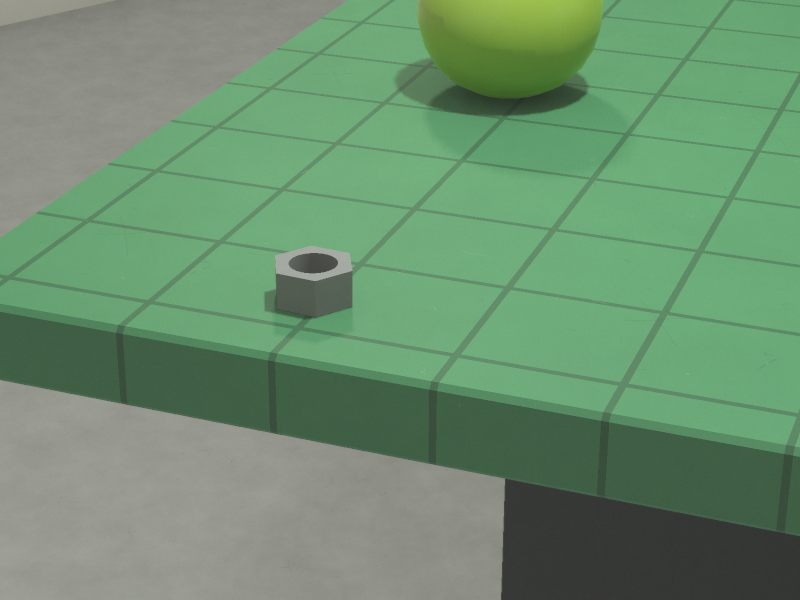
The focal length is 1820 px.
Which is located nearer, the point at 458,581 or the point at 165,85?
the point at 458,581

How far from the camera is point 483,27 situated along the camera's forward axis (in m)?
0.772

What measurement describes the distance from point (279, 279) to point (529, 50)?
0.214m

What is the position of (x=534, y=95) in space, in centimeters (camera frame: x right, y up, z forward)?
(6.0, 9.1, 81.0)

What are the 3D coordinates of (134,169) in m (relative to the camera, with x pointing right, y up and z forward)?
(-0.107, 0.053, 0.735)

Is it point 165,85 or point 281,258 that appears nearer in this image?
point 281,258

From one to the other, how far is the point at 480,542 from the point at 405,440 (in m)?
1.209

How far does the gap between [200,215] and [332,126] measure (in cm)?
11.0

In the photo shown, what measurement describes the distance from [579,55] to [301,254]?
220 millimetres

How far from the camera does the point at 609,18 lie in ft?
3.047

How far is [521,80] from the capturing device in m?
0.786

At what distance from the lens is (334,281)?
2.001 feet

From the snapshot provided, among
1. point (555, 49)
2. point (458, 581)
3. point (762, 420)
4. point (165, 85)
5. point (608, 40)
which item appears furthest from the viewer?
point (165, 85)

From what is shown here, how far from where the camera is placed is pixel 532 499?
1467mm

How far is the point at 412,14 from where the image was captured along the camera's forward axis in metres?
0.934

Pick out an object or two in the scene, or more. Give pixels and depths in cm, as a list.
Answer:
- nut (313, 281): 60.5 cm

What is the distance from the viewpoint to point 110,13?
133.76 inches

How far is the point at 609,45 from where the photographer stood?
88.7cm
